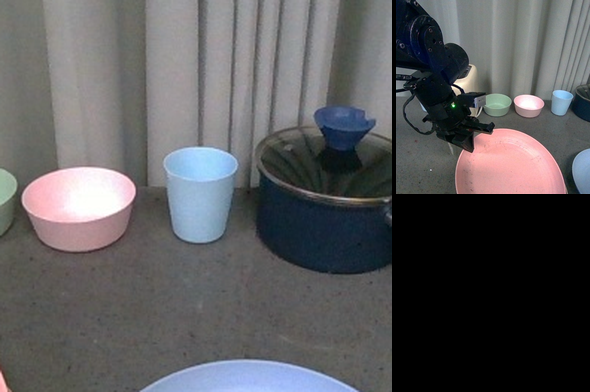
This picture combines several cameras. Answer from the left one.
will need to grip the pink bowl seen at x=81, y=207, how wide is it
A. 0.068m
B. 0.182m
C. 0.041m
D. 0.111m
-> D
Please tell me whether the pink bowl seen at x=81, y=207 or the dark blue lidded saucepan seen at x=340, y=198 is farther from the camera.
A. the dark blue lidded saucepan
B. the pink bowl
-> B
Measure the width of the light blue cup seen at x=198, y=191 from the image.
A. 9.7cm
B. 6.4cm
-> B
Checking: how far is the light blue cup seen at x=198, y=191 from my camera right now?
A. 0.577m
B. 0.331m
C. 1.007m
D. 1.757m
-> A
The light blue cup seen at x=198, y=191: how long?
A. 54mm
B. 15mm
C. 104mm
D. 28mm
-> C
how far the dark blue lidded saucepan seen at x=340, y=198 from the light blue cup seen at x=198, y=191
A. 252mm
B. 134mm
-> B
